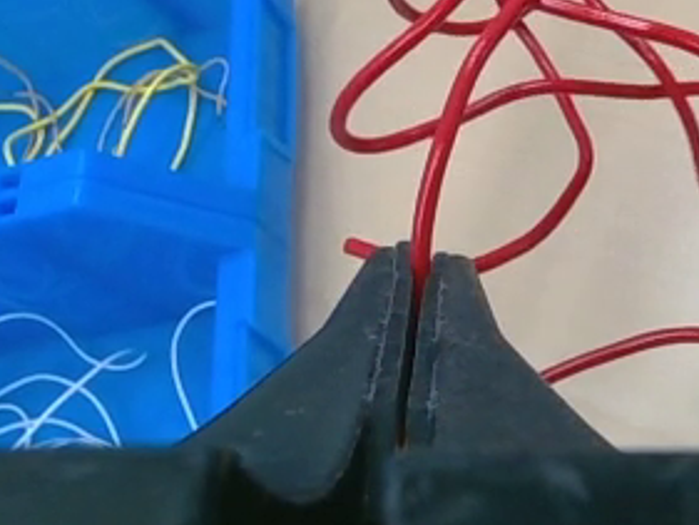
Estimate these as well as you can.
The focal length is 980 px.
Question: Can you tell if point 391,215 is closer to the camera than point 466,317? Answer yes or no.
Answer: No

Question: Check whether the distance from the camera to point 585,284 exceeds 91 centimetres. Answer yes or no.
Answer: No

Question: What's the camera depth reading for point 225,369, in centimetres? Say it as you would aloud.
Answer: Thirty-six centimetres

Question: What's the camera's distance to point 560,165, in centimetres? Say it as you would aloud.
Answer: Thirty-nine centimetres

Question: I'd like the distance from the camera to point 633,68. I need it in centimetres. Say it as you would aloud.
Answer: Thirty-nine centimetres

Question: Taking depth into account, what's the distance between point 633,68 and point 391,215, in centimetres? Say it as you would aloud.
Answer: Twelve centimetres

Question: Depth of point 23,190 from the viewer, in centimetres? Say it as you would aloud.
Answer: Thirty-five centimetres

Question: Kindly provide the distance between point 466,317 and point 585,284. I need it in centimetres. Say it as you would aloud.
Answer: Twenty-seven centimetres

